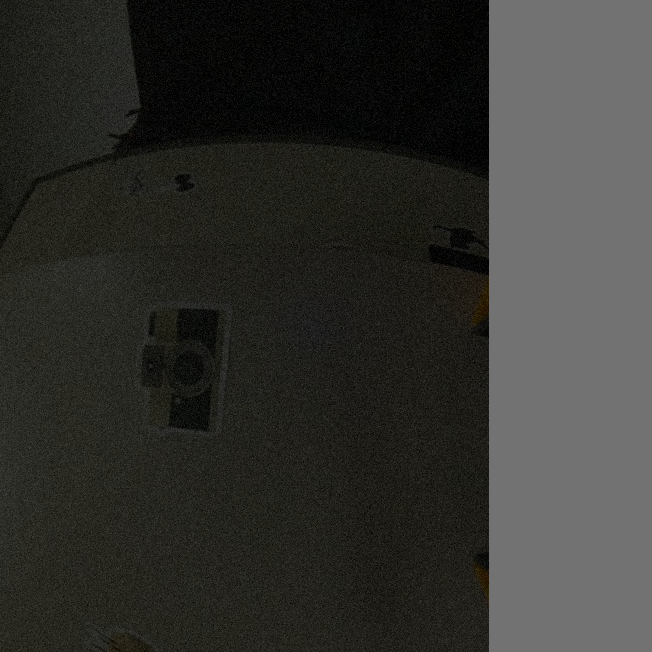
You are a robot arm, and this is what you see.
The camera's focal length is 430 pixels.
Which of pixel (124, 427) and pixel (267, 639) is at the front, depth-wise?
pixel (267, 639)

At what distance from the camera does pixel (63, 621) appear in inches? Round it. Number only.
6

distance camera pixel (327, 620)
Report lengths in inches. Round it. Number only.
5

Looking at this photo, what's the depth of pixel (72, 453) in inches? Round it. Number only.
7

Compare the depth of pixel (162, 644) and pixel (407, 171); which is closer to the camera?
pixel (162, 644)

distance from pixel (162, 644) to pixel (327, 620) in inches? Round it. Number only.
3

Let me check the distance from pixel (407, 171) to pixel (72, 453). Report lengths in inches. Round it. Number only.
15

